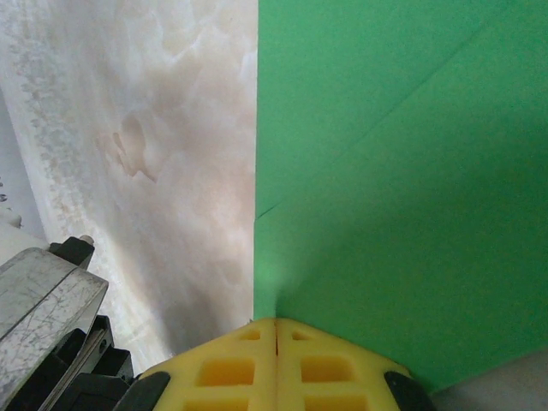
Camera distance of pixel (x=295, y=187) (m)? Approx. 0.075 metres
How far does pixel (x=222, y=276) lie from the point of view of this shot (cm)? Approx. 11.5 centimetres
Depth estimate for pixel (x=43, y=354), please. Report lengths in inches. Approx. 2.8 inches
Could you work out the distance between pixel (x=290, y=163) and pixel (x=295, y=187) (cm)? Approx. 0.5 centimetres
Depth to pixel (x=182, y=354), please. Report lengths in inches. Approx. 2.8 inches
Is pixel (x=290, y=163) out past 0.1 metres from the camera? Nope
